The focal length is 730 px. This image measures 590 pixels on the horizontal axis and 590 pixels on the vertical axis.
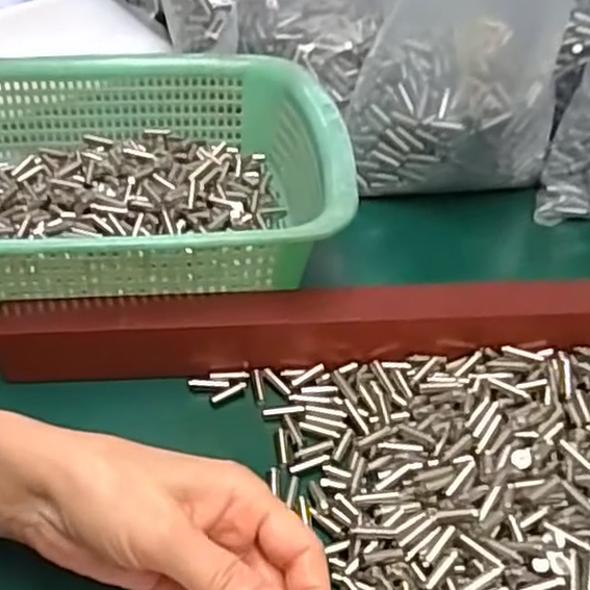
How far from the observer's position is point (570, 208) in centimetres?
51.9

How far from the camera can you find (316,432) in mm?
365

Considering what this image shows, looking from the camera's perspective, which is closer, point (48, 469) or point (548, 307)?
point (48, 469)

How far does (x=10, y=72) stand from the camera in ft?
1.605

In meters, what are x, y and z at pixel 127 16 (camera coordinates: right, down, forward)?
(-0.157, -0.256, 0.689)

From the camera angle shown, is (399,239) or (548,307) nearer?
(548,307)

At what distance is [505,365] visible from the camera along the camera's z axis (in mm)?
397

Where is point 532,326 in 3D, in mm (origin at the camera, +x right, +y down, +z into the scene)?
(122, 18, 400)

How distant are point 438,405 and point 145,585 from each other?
0.569ft

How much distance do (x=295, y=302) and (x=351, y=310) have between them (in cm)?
2.9

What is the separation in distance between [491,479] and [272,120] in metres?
0.298

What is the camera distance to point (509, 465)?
33.9 centimetres

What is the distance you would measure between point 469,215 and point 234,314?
0.230 meters

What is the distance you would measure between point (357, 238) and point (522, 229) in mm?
115

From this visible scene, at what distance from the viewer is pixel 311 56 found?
1.746ft

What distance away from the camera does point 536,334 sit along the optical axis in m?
0.405

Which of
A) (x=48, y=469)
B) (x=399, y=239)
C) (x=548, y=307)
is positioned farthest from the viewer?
(x=399, y=239)

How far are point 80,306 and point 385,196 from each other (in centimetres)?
24.0

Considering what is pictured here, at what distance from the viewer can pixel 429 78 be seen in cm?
48.3

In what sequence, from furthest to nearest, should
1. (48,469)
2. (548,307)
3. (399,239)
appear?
1. (399,239)
2. (548,307)
3. (48,469)

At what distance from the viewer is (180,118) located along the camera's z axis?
0.525 m

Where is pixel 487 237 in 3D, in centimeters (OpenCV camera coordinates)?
(13.2, -3.8, 53.9)
